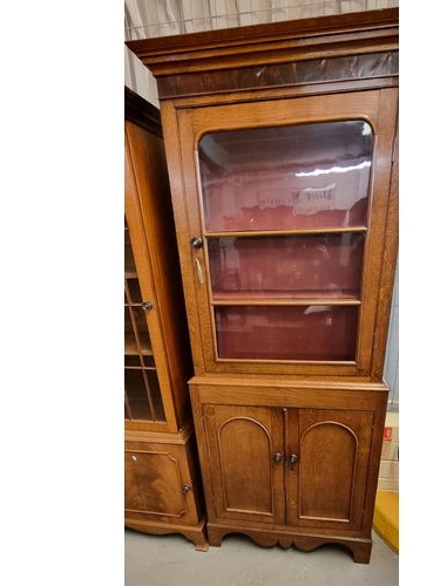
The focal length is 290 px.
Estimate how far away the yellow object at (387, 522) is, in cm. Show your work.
Endpoints: (395, 492), (395, 553)
Physical span ~ 26.2 cm
Span in pixels = 553 - 492 = 61 px
Depth = focal length * physical span / span in pixels = 290 * 26.2 / 61 = 124.6 cm
